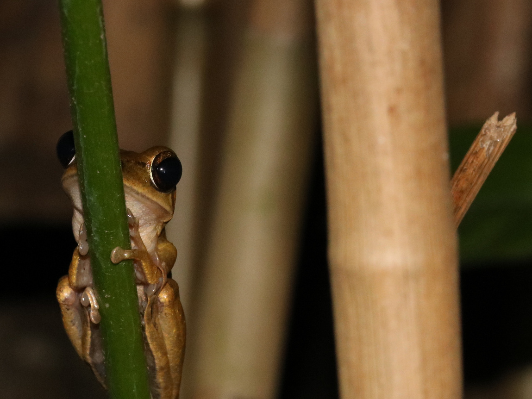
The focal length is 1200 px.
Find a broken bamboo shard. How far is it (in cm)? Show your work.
Position in the image: (480, 160)
Opposite edges: (454, 218), (513, 113)
Size in the image = √((513 - 454)² + (218 - 113)²) = 120 px
True size ≈ 2.1 cm
Depth = focal length × true size / size in the image = 1200 × 2.1 / 120 = 21.0 cm
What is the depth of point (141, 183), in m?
0.252
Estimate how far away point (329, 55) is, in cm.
19.6
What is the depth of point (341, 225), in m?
0.204
